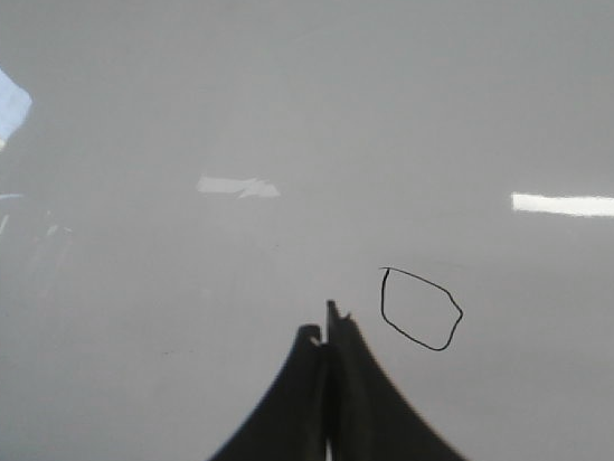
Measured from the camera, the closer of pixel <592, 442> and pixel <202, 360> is pixel <592, 442>.
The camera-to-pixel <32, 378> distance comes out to 55.6 centimeters.
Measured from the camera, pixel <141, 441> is 49.9 centimeters away.
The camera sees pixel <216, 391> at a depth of 47.2 centimeters.
